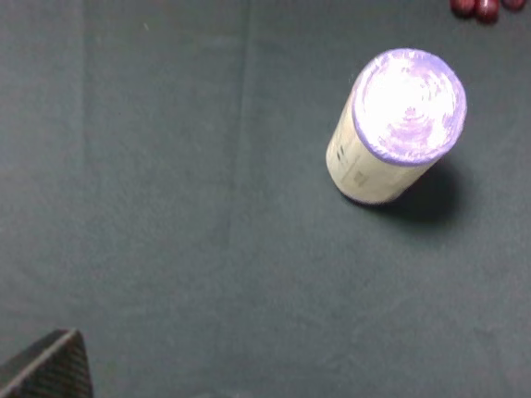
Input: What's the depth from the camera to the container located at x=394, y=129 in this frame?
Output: approx. 29.9 cm
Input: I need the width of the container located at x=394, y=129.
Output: approx. 6.2 cm
